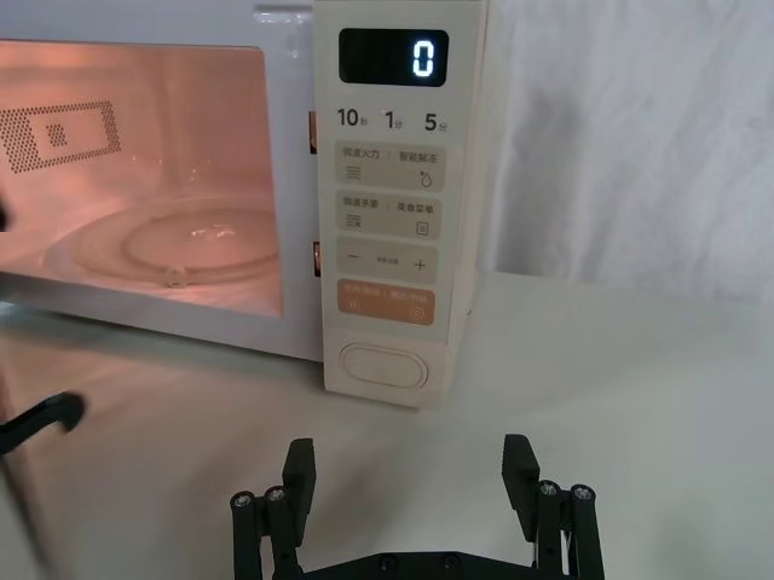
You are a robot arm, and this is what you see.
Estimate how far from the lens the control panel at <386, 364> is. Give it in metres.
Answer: 0.301m
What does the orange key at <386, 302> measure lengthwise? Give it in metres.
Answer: 0.058m
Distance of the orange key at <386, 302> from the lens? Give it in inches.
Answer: 11.1in
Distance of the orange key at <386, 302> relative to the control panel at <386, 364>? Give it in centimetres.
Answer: 4.4cm
